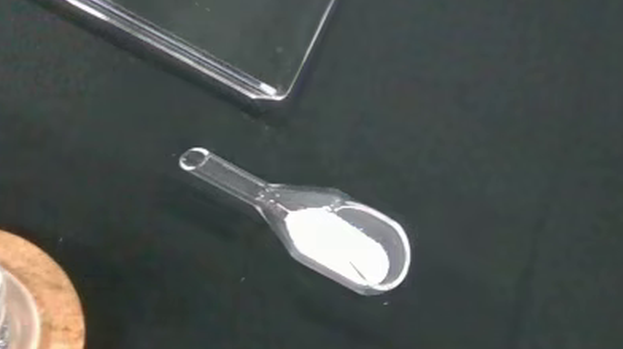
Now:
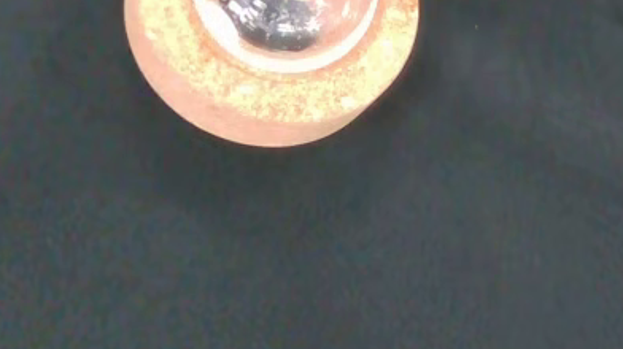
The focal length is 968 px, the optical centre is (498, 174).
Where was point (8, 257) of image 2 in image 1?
out of view
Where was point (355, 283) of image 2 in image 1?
out of view
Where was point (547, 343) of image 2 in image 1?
out of view
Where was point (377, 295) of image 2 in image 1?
out of view
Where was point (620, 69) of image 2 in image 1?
out of view
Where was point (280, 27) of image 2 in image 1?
out of view
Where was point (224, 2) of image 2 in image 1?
out of view
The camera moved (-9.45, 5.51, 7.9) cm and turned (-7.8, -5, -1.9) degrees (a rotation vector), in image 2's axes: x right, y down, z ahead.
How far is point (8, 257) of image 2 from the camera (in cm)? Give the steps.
Same point in image 1: out of view, so can't triangulate
Depth by eye ≈ 25.6 cm
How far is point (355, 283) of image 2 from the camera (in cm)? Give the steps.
Same point in image 1: out of view, so can't triangulate
Depth by eye ≈ 29.3 cm
